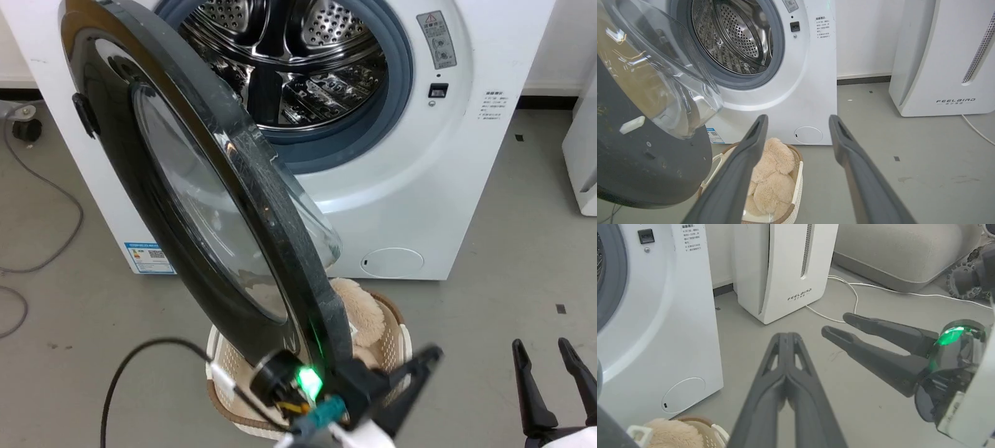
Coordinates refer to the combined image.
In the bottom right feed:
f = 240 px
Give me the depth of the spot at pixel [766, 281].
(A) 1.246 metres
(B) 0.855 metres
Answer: B
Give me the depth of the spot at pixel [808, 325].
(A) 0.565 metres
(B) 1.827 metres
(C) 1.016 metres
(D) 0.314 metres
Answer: C
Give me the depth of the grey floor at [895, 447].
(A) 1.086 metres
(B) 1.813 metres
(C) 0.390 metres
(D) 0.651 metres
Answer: D
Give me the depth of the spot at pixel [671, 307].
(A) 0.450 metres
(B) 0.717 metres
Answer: A
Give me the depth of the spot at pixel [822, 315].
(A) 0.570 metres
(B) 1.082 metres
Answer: B
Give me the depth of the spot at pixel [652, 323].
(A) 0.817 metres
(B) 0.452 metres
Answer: B
